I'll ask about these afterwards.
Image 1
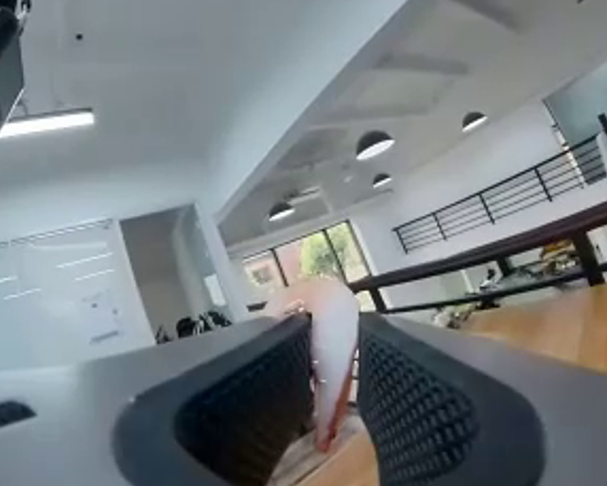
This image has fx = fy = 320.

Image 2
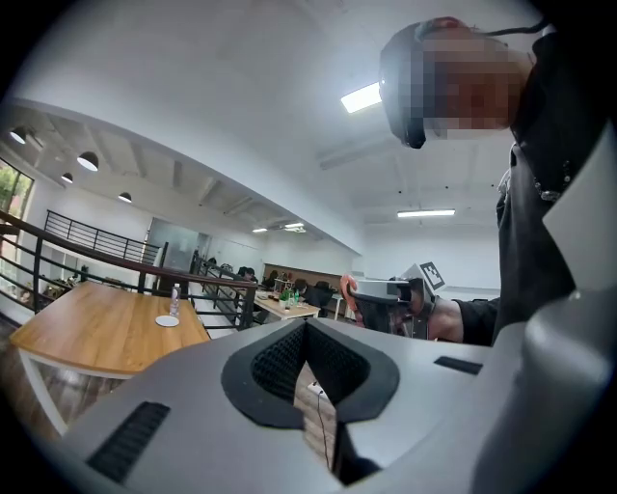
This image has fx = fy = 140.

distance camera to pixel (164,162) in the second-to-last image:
2.97 m
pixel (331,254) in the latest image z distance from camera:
4.46 m
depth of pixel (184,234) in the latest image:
5.07 m
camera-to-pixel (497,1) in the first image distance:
3.00 m
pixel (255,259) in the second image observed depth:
6.04 m
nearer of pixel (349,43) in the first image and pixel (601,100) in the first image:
pixel (349,43) in the first image
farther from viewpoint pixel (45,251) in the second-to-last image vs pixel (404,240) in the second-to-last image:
pixel (404,240) in the second-to-last image
